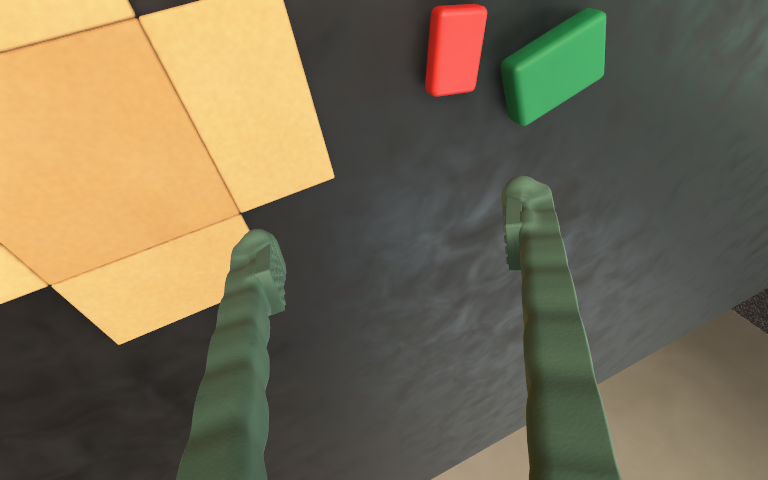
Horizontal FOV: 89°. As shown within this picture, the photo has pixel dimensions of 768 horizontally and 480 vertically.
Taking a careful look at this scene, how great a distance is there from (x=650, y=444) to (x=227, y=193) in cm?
299.7

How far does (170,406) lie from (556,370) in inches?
17.69

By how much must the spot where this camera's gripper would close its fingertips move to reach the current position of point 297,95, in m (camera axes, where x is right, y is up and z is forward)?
(-0.062, 0.095, 0.098)

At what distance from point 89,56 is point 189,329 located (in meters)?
0.234

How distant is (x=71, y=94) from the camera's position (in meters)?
0.221

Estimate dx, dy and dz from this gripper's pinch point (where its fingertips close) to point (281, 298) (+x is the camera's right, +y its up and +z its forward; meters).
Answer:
(-0.040, -0.027, -0.027)

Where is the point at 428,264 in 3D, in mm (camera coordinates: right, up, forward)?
(50, -28, 446)

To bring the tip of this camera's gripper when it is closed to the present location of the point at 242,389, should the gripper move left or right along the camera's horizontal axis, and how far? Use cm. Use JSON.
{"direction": "left", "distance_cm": 3.4}

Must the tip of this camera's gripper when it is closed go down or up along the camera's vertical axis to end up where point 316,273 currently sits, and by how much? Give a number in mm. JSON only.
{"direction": "down", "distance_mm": 38}

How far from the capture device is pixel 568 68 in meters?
0.327

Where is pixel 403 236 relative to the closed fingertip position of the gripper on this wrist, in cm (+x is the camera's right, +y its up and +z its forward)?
(1.8, -0.2, 22.9)

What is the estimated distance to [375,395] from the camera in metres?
0.576

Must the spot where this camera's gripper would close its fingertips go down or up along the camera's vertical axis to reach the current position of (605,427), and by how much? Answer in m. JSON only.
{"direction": "down", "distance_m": 0.034}

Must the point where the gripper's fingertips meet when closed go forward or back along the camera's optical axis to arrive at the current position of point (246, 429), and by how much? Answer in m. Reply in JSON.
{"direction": "back", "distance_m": 0.094}

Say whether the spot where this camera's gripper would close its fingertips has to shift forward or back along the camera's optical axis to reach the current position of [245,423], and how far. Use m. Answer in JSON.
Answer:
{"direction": "back", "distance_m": 0.093}

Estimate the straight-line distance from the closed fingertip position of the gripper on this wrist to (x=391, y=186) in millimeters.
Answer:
189

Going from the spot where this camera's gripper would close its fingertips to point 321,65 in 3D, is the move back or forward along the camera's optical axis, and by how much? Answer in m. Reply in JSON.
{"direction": "forward", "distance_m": 0.097}

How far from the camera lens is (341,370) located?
0.501 m

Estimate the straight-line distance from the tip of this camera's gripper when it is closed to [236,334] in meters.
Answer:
0.084

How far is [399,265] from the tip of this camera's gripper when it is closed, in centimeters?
25.6
